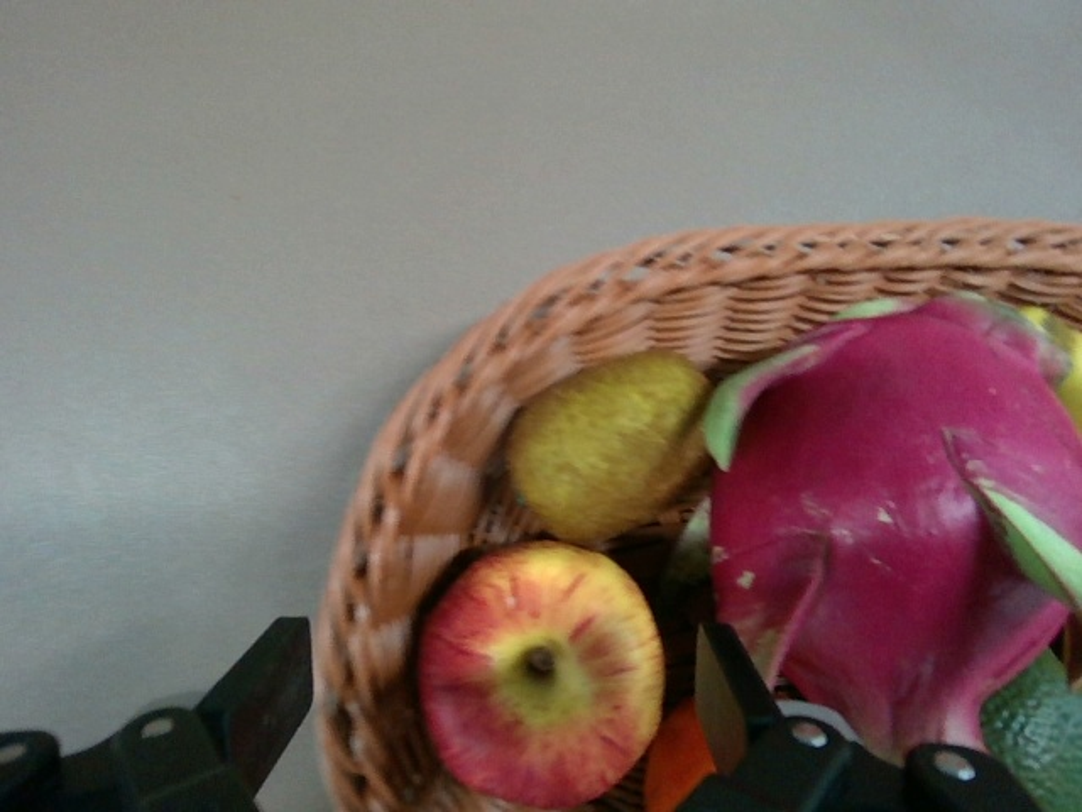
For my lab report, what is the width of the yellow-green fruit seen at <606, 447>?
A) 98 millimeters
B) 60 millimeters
B
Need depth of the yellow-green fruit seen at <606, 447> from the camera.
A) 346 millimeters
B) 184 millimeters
B
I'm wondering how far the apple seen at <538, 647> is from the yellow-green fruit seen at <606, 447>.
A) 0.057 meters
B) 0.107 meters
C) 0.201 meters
A
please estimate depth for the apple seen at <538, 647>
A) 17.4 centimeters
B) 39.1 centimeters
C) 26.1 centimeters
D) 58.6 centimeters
A
